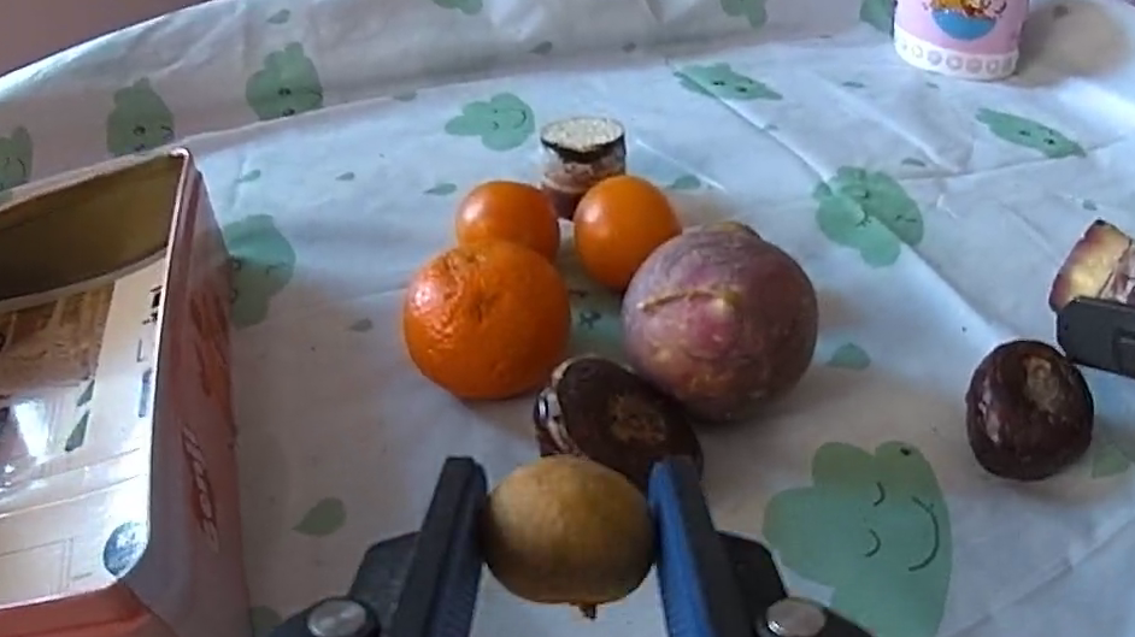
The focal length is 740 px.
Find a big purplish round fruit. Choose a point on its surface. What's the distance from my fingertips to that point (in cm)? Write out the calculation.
Where the fingertips would meet: pixel (565, 486), depth ~ 13.1 cm
Big purplish round fruit: pixel (718, 320), depth ~ 16.1 cm
Ahead = object depth - fingertip depth = 16.1 - 13.1 = 3.0 cm
Right of the fingertips ~ 3.4 cm
Down from the fingertips ~ -2.9 cm
Straight-line distance = sqrt(ahead**2 + right**2 + down**2) = sqrt(3.0**2 + 3.4**2 + (-2.9)**2) = 5.4 cm
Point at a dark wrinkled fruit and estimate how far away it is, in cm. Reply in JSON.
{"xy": [619, 423], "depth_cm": 16.0}
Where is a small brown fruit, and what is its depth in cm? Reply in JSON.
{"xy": [568, 534], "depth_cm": 10.1}
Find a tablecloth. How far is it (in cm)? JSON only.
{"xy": [891, 242], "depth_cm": 24.6}
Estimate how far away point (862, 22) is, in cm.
45.2
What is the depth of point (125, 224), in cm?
25.6
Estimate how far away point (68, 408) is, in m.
0.20
